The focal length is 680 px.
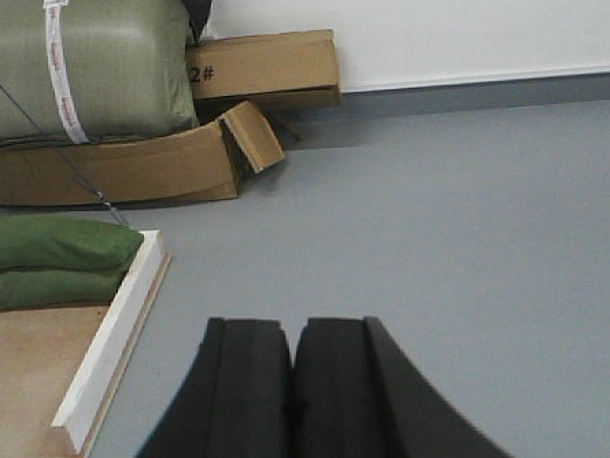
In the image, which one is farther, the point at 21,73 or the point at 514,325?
the point at 21,73

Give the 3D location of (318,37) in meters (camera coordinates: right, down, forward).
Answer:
(0.045, -0.616, 2.159)

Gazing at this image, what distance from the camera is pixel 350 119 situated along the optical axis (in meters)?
2.497

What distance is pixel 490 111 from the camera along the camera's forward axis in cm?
242.5

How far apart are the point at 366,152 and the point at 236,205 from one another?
494 mm

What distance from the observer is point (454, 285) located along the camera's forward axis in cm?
160.1

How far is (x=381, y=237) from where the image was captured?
1.808 metres

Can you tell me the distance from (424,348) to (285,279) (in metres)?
0.410

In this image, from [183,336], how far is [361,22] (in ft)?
4.302

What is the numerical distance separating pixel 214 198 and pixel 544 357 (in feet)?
3.544

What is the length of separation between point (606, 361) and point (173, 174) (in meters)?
1.228

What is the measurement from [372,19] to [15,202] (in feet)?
4.326

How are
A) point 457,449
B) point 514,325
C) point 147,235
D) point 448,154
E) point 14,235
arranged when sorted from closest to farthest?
point 457,449, point 514,325, point 14,235, point 147,235, point 448,154

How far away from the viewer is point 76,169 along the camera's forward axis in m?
1.899

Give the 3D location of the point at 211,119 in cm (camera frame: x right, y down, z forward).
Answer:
(-29.6, -34.7, 214.3)

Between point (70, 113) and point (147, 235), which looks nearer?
point (147, 235)

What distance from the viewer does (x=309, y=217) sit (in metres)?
1.939

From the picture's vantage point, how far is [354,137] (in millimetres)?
2365

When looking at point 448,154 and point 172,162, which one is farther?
point 448,154

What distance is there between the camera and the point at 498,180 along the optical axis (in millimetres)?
2003

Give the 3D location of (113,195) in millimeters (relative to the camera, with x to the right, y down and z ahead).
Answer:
(-582, -102, 2057)

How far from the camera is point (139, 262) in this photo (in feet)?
5.430

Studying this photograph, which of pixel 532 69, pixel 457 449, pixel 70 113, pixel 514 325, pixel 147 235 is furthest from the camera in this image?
pixel 532 69
